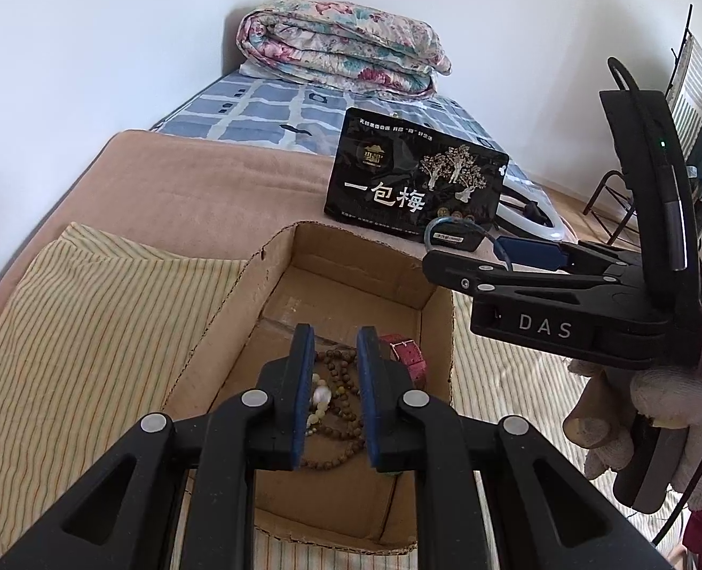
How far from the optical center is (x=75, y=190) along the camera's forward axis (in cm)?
33.4

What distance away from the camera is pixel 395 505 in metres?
0.202

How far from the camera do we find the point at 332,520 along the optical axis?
0.193m

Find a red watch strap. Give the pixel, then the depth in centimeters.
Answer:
(407,350), 24.6 centimeters

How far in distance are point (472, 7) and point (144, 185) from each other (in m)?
1.631

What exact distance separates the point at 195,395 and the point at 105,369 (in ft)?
0.325

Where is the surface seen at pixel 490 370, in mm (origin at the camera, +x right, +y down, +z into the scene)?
(150, 94, 325)

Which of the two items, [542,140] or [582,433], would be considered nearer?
[582,433]

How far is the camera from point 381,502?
0.687 feet

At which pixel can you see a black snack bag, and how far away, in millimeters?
[412,177], 412 millimeters

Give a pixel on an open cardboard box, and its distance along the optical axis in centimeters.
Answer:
(434, 321), 31.0 centimeters

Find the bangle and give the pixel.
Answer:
(455, 228)

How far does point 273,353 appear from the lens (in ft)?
0.913

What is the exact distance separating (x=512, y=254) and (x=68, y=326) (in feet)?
1.251

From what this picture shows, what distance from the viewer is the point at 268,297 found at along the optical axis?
12.24 inches

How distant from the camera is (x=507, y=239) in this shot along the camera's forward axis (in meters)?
0.215

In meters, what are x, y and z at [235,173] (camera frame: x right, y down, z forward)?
(-0.176, -0.168, 0.458)

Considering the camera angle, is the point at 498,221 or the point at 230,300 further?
the point at 498,221

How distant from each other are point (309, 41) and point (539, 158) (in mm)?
1550

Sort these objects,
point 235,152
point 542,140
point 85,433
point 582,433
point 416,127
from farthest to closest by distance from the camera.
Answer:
point 542,140 → point 235,152 → point 416,127 → point 85,433 → point 582,433

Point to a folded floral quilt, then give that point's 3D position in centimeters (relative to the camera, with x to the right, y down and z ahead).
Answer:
[338,49], at (-3.3, -77.3, 88.4)

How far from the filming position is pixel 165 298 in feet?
0.919
